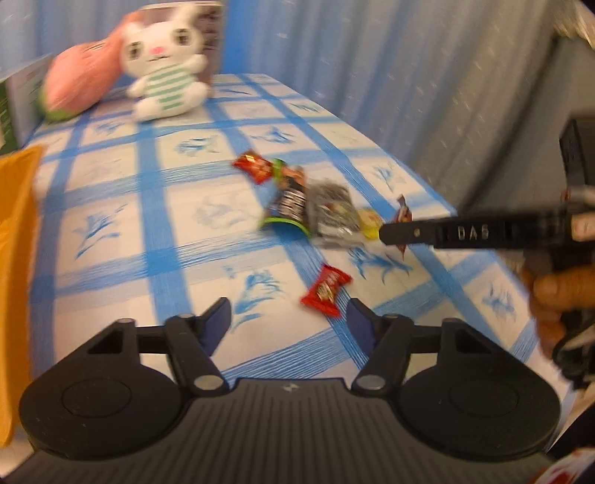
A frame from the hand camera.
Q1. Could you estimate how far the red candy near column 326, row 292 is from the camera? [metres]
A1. 0.206 metres

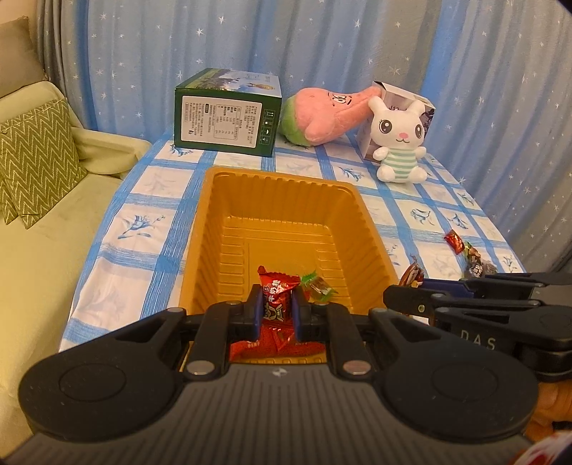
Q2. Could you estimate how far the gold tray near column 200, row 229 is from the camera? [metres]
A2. 0.263 metres

